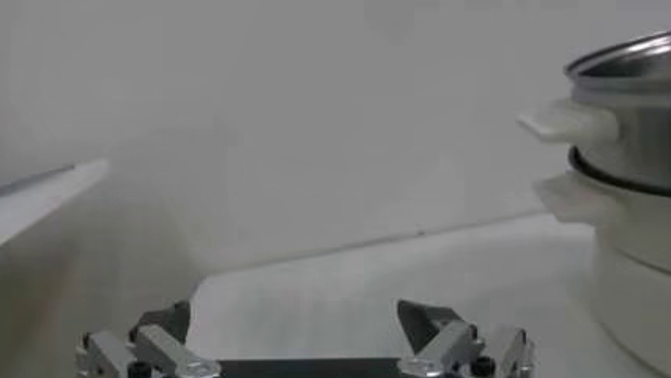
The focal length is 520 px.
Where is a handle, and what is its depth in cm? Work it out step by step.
Position in the image: (569, 123)
Endpoints: (520, 117), (617, 127)
Apparent span = sqrt((617 - 520)^2 + (127 - 117)^2) = 98 px
Physical span ≈ 7.0 cm
Depth = focal length * physical span / apparent span = 520 * 7.0 / 98 = 37.1 cm
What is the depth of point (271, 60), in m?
0.681
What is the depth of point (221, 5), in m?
0.669
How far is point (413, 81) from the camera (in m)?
0.669
